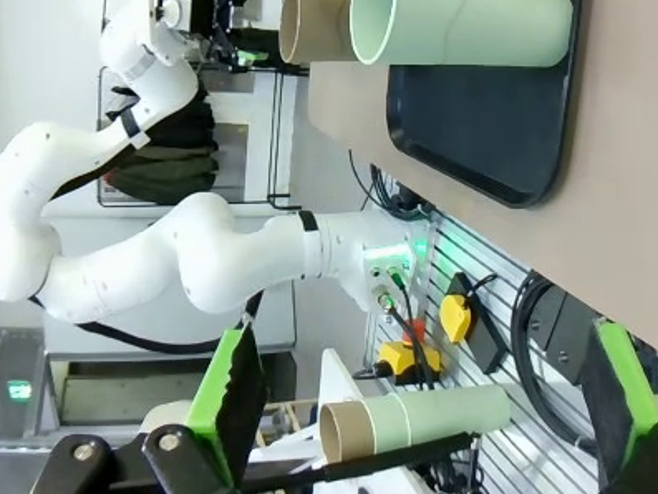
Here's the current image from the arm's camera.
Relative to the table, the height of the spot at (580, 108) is 0.0 inches.
